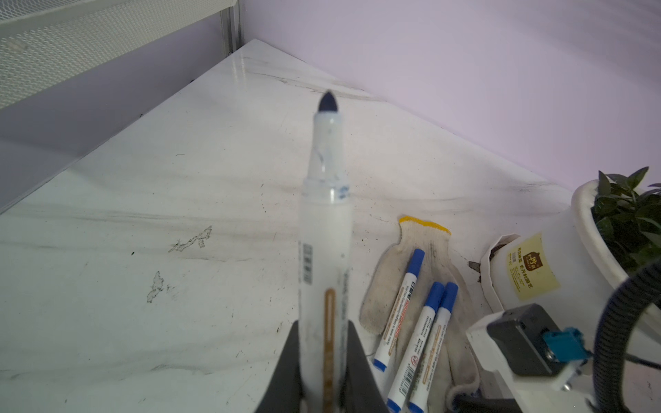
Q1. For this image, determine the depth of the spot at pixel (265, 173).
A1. approximately 13.0 inches

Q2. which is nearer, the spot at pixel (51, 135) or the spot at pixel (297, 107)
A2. the spot at pixel (51, 135)

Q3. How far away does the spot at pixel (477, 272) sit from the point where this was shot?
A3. approximately 12.7 inches

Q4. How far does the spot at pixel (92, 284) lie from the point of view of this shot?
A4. approximately 8.8 inches

